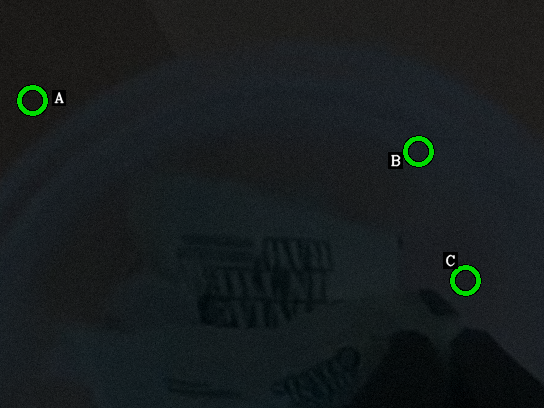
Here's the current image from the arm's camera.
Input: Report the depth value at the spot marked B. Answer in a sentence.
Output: Seen from the camera, the spot marked B lies at a depth of 16.6cm.
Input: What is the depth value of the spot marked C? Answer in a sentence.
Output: In this image, the depth of the spot marked C is roughly 16.1cm.
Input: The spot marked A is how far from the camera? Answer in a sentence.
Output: The z-distance from the camera to the spot marked A is 15.6cm.
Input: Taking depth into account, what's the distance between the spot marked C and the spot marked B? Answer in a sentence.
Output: The vector from the spot marked C to the spot marked B has a length of 2.9cm.
